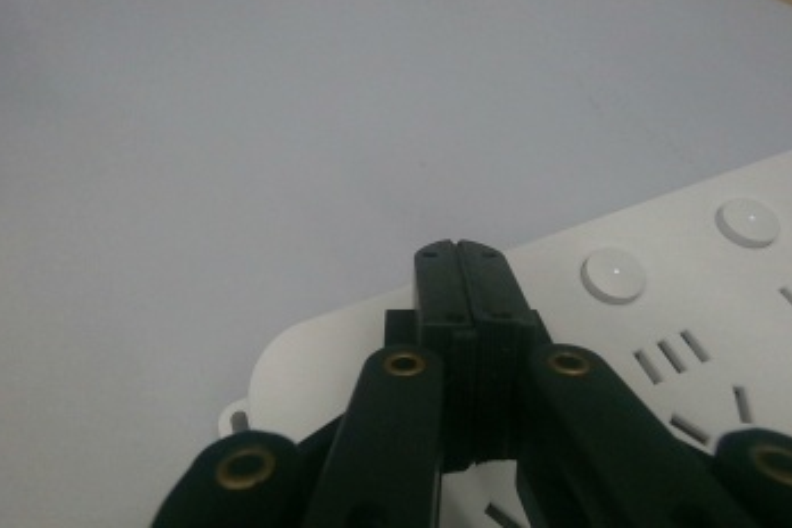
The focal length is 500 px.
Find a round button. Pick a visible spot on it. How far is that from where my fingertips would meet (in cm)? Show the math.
Where the fingertips would meet: at (438, 283), depth ~ 11.2 cm
Round button: at (613, 274), depth ~ 11.8 cm
Ahead = object depth - fingertip depth = 11.8 - 11.2 = 0.6 cm
Right of the fingertips ~ 4.2 cm
Down from the fingertips ~ -0.2 cm
Total distance = sqrt(ahead**2 + right**2 + down**2) = sqrt(0.6**2 + 4.2**2 + (-0.2)**2) = 4.2 cm
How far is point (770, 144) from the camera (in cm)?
19.1
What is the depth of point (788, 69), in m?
0.217
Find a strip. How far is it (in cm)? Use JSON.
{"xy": [738, 312], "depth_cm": 11.5}
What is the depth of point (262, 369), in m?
0.106
